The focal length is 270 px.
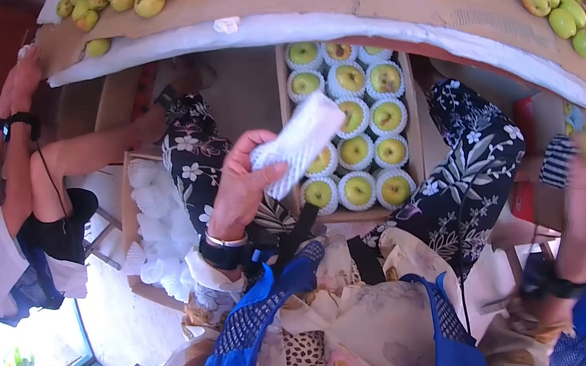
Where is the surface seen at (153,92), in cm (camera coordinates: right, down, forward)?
(-51.8, -33.4, 84.9)

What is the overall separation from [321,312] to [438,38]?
385mm

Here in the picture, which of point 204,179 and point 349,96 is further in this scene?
point 349,96

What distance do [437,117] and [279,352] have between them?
1.818 feet

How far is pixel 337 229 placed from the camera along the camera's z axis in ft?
2.474

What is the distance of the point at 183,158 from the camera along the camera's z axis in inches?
18.55

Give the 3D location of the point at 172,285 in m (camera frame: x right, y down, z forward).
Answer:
(-0.301, 0.246, 0.572)

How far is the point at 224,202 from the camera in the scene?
0.304 m

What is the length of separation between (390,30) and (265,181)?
27.1 cm

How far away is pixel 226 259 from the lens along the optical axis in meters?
0.319

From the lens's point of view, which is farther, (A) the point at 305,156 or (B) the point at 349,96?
(B) the point at 349,96

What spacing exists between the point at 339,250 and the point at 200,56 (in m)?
0.776

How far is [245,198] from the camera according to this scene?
303 millimetres

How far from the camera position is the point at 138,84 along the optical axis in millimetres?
732

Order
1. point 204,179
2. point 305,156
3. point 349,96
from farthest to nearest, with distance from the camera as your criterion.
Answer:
point 349,96, point 204,179, point 305,156

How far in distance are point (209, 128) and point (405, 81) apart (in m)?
0.432

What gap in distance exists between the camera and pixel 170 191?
0.641 meters

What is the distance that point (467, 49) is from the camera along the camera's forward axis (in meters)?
0.301

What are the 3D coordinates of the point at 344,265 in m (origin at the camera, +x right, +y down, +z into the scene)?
(0.066, 0.108, 0.332)

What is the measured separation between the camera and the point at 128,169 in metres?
0.583

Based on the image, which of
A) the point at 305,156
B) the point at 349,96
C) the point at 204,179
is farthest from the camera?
the point at 349,96

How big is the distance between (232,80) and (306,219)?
0.526 m

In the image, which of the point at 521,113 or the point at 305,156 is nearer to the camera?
the point at 305,156
